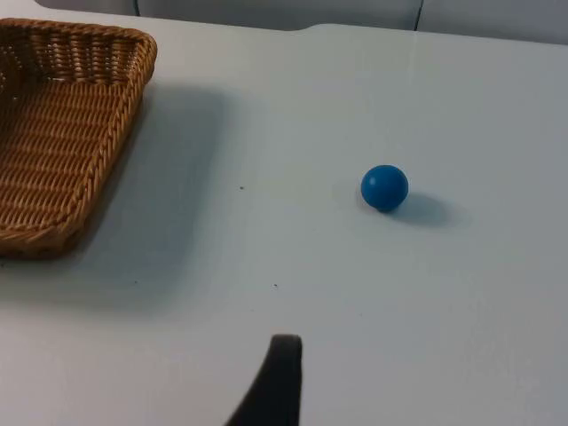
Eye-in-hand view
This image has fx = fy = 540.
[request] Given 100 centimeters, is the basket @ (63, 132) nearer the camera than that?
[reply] yes
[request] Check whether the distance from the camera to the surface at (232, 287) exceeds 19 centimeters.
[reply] yes
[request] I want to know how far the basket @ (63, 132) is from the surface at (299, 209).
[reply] 26.3 centimeters
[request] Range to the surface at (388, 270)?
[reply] 47.1 centimeters
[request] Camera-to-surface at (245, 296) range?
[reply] 44.9 centimeters
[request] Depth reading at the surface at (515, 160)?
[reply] 56.9 centimeters
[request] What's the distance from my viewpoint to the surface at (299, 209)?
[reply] 51.5 centimeters
